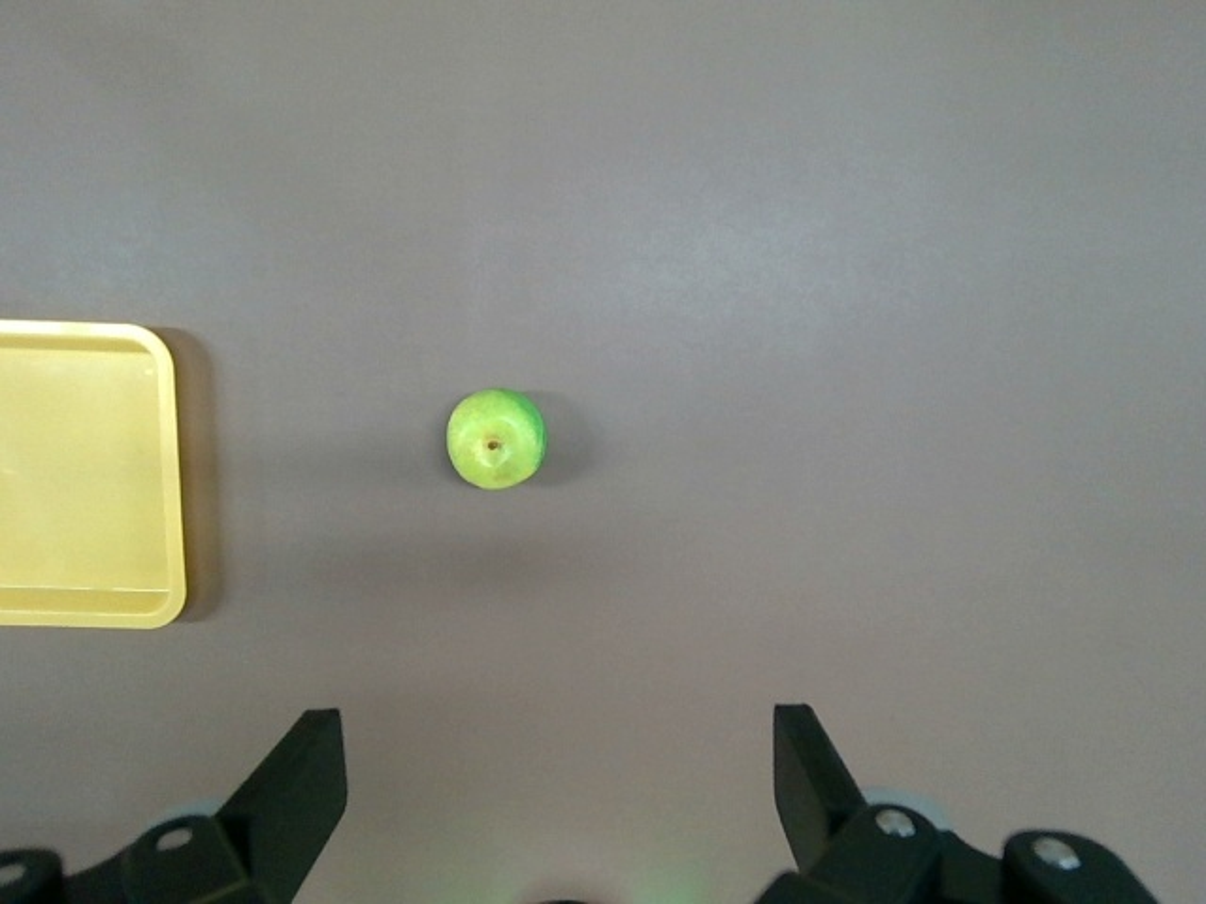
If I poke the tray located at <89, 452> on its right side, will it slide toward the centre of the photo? no
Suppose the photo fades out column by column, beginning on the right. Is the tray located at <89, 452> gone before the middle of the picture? no
